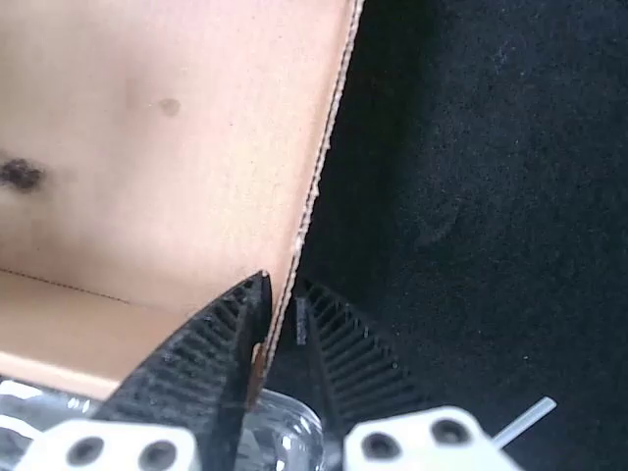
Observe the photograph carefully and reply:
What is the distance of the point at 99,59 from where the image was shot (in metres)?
0.147

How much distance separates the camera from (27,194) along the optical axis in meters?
0.150

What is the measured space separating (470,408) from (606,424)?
0.156ft

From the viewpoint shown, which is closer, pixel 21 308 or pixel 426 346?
pixel 21 308

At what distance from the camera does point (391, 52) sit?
0.486 ft

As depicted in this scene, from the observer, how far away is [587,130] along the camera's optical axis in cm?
14.8

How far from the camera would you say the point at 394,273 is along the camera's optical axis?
152mm

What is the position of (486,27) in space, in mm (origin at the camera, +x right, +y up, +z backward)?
(58, 67, -147)

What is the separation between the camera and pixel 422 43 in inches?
5.82

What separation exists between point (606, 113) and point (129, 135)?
0.158m

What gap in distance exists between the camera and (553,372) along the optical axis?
0.152 m

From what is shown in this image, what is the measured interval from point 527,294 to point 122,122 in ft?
0.482

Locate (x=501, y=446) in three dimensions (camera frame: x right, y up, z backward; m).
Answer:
(0.067, -0.075, -0.154)

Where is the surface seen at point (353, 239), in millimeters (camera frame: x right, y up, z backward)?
(16, -3, -152)

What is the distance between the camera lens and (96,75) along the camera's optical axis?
0.147 metres

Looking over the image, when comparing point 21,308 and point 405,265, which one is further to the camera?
point 405,265

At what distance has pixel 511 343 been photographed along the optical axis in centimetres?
15.2

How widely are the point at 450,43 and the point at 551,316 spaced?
9.7cm

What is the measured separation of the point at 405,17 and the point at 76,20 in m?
0.108

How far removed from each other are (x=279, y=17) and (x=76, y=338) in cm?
11.2
